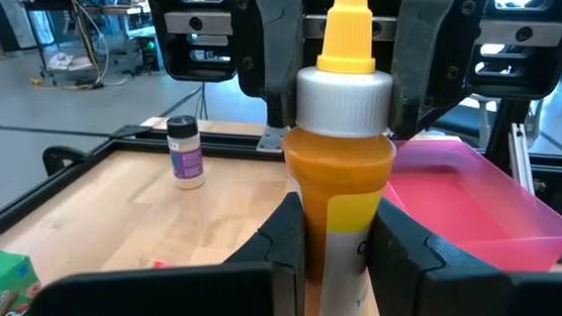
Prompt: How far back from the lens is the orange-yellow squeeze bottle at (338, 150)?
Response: Roughly 7.8 cm.

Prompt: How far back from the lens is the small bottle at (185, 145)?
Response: Roughly 48.0 cm.

